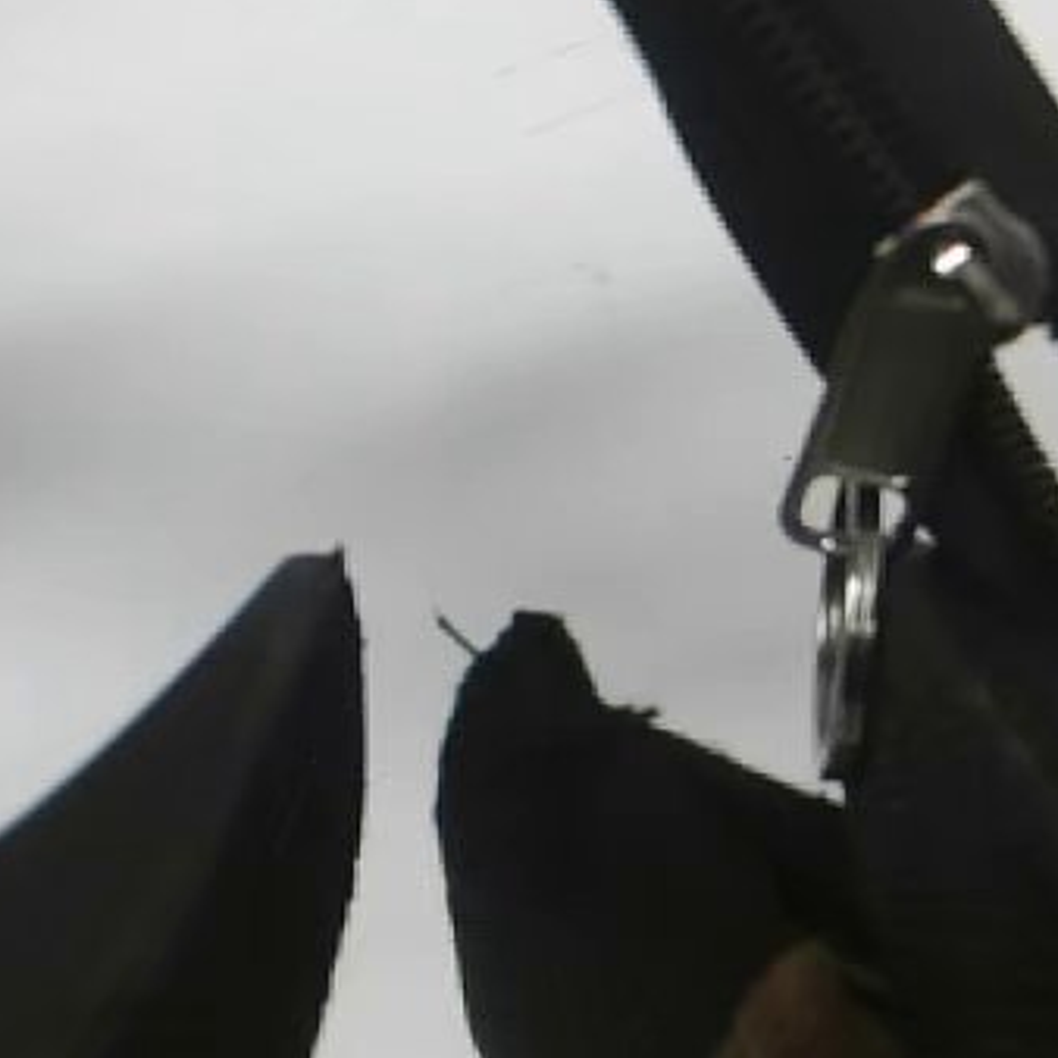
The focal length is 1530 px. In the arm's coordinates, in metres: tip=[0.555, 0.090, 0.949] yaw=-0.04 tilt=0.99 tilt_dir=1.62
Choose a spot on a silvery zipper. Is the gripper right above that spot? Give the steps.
Silvery zipper: pixel (899, 355)
Going straight down, the gripper lands at: (608, 678)
Gap right in the picture ≈ 0.023 m
Gap up in the picture ≈ 0.009 m
Picture right, in the arm's axes = (cos(yaw), sin(yaw)) = (cos(-0.04), sin(-0.04)) = (0.999, -0.040)
Picture up, in the arm's axes = (-sin(yaw), cos(yaw)) = (0.040, 0.999)
Move = gap right · picture right + gap up · picture up = 0.023 · (0.999, -0.040) + 0.009 · (0.040, 0.999) = (0.023, 0.008) m
New position = tip + move = (0.555, 0.090) + (0.023, 0.008) = (0.578, 0.098) m
Length of the move = √(0.023² + 0.008²) = 0.024 m
Lined up (within 0.02 m)? 0.024 ≥ 0.02, so no
